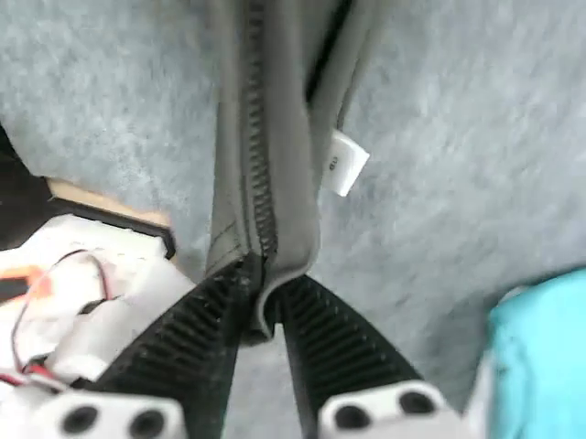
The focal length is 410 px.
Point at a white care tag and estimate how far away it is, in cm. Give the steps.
Location: (343, 165)
Edge pixels: (329, 182), (353, 141)
Size in pixels = sqrt((353 - 329)^2 + (182 - 141)^2) = 48 px
Actual size ≈ 2.1 cm
Distance = focal length * actual size / size in pixels = 410 * 2.1 / 48 = 17.9 cm
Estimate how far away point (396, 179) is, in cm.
21.3
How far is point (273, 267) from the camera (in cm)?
13.2
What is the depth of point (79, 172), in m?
0.201
